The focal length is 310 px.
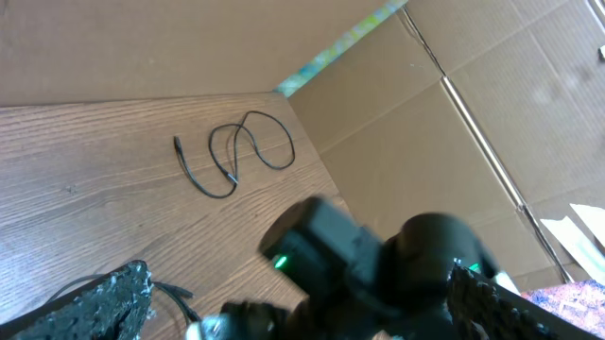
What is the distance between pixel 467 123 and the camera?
2.572ft

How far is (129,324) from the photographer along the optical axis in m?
0.084

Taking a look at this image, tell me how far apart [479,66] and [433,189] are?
33.6 cm

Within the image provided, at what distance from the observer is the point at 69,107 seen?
482 mm

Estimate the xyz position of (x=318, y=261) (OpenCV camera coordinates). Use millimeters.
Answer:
(11, 66, 222)

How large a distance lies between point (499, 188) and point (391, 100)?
361mm

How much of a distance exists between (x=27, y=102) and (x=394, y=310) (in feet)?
1.788

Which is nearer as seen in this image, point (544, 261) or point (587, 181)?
point (587, 181)

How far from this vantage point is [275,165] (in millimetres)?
813

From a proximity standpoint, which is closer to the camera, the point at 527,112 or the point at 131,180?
the point at 131,180

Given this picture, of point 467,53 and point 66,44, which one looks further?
point 467,53

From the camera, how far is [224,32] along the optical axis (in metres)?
0.536

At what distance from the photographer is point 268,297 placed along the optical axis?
611 mm

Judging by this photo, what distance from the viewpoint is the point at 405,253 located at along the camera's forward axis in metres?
0.220

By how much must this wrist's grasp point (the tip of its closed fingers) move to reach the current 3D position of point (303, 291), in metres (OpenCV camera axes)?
(0.001, 0.059, 0.140)

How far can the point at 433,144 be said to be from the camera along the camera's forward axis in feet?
2.747

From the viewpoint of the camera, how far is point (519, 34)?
2.273 ft

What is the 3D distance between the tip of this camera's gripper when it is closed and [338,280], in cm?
14.0

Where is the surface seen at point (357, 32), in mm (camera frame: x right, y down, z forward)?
(151, -384, 853)

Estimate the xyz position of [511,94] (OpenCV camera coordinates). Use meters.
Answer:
(0.497, -0.180, 0.725)

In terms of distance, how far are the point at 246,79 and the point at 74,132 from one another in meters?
0.407

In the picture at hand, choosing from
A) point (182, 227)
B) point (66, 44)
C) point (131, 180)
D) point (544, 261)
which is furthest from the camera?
point (544, 261)

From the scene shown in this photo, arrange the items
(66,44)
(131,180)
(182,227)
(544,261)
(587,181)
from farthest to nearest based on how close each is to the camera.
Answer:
(544,261), (587,181), (182,227), (131,180), (66,44)

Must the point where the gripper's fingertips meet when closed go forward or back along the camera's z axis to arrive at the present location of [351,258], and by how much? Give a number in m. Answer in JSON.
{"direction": "forward", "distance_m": 0.125}

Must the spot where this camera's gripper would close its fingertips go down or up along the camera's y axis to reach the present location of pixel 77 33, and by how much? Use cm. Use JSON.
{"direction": "up", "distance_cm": 20.3}

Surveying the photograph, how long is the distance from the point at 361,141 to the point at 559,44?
19.84 inches

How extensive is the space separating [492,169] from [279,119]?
0.596 m
